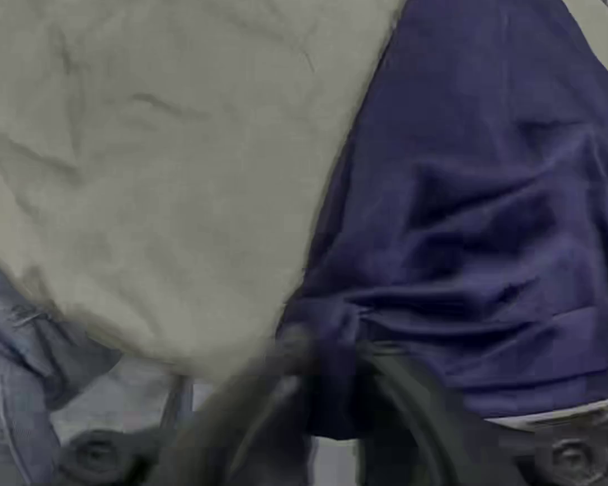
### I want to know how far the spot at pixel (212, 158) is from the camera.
13 cm

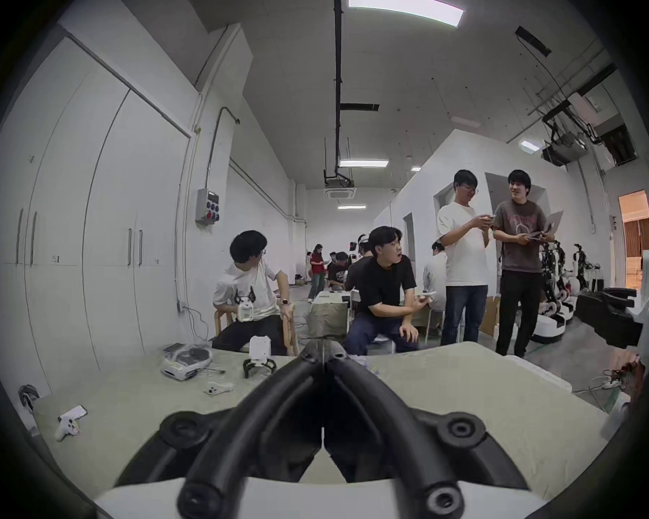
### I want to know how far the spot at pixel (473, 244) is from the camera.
130 cm

